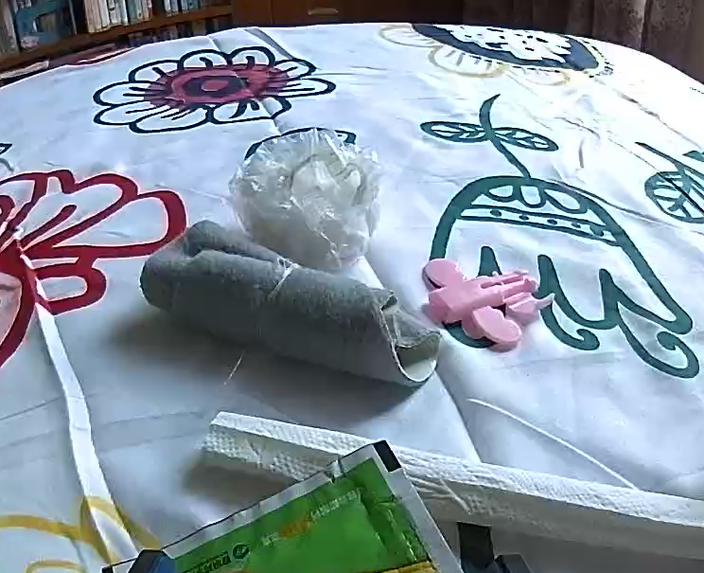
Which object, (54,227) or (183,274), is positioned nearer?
(183,274)

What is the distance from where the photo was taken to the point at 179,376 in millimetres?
159

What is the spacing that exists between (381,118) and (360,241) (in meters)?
0.132

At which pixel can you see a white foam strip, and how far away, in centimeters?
[479, 488], 12.2 centimeters

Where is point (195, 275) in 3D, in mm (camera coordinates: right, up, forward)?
(-45, 4, 164)

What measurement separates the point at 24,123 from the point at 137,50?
0.427ft

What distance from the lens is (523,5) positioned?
1627 millimetres

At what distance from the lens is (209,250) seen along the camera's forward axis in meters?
0.171

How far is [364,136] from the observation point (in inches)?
11.07

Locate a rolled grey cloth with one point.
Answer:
[280,308]

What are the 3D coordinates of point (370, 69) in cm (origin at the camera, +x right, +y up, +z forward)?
(1.3, 14.7, 37.3)

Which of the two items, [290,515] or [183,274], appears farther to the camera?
[183,274]

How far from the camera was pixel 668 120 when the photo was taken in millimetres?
348

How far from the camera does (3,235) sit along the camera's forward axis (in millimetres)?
221

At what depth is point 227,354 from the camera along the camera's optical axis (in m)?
0.165

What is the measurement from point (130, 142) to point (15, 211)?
74mm

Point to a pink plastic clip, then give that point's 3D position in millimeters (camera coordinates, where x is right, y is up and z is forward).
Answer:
(479,303), at (40, -5, 181)

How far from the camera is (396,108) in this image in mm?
316

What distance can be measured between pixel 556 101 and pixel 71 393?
0.325 meters

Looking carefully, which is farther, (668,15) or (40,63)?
(40,63)
